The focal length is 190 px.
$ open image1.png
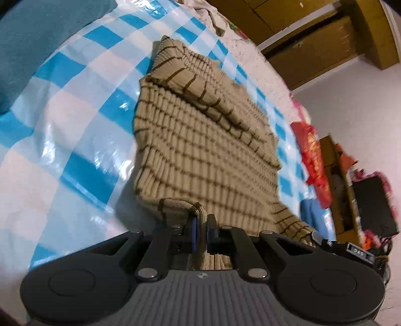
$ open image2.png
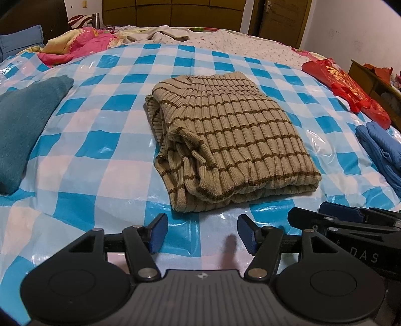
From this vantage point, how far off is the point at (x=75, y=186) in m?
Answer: 0.174
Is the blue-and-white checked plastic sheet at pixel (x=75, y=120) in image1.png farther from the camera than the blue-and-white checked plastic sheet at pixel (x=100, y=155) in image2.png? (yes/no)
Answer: no
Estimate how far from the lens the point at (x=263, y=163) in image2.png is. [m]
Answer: 0.189
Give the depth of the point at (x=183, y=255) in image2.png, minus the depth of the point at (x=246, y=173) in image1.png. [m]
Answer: -0.184
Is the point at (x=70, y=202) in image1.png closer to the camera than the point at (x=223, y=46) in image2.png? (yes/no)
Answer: yes
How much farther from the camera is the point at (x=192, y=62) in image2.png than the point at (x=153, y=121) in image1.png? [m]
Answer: 0.206
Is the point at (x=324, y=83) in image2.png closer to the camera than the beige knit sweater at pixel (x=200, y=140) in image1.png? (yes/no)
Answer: no
